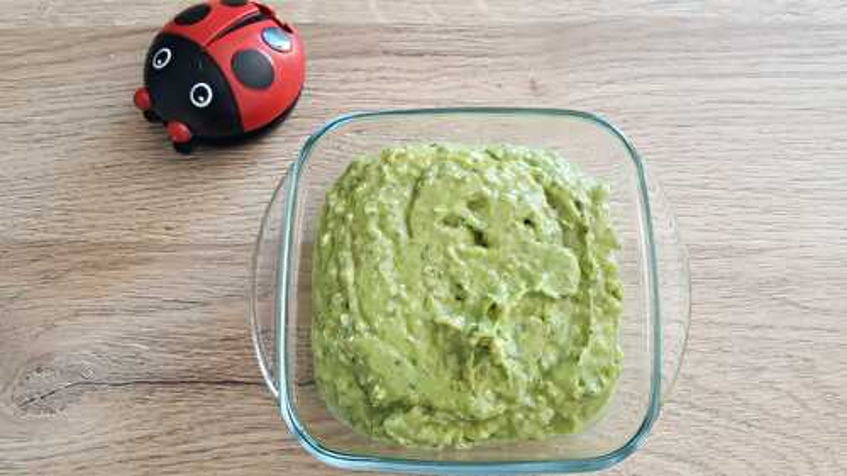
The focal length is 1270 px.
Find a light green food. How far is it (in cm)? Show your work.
Pixel: (465, 295)
Edges: (315, 295), (620, 295)
Apparent span = 620 − 315 = 305 px
Actual span ≈ 12.1 cm
Depth = focal length × actual span ÷ apparent span = 1270 × 12.1 ÷ 305 = 50.4 cm
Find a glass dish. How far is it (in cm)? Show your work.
Pixel: (475, 126)
Edges: (251, 282), (688, 295)
Apparent span = √((688 − 251)² + (295 − 282)²) = 437 px
Actual span ≈ 18.8 cm
Depth = focal length × actual span ÷ apparent span = 1270 × 18.8 ÷ 437 = 54.6 cm
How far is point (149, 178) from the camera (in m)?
0.620
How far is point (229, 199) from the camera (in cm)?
61.4
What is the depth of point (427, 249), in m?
0.506
